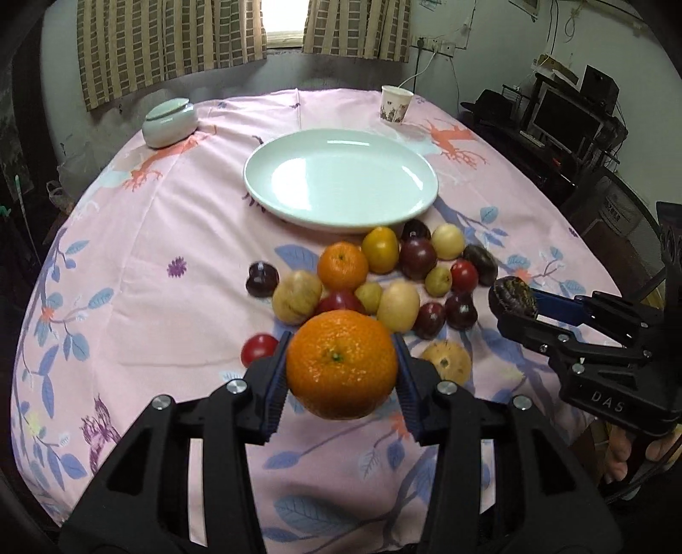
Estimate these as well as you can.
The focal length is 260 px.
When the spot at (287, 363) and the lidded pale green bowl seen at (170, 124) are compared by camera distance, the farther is the lidded pale green bowl seen at (170, 124).
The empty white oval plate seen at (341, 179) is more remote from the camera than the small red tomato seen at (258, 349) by 17 centimeters.
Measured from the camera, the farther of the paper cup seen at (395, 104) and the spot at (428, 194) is the paper cup seen at (395, 104).
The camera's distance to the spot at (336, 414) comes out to 9 centimeters.
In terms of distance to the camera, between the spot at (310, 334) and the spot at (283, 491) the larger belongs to the spot at (283, 491).
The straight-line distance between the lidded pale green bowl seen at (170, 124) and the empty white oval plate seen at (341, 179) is 41 centimeters.
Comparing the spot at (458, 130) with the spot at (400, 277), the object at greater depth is the spot at (458, 130).
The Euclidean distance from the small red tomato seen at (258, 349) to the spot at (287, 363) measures 9 centimeters.
